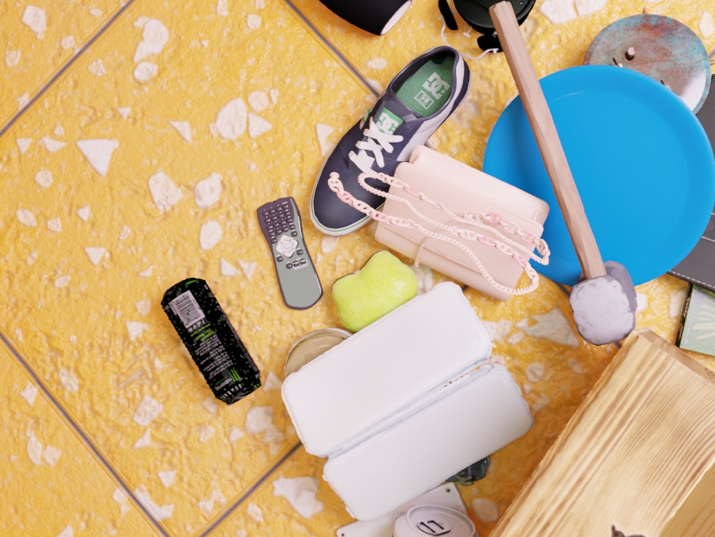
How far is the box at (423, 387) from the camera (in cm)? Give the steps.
Opposite edges: (305, 451), (490, 341)
Real size ≈ 20.9 cm
Size in pixels = √((490 − 305)² + (451 − 341)²) = 215 px
Focal length ≈ 740 px
Distance = focal length × real size ÷ size in pixels = 740 × 20.9 ÷ 215 = 71.9 cm
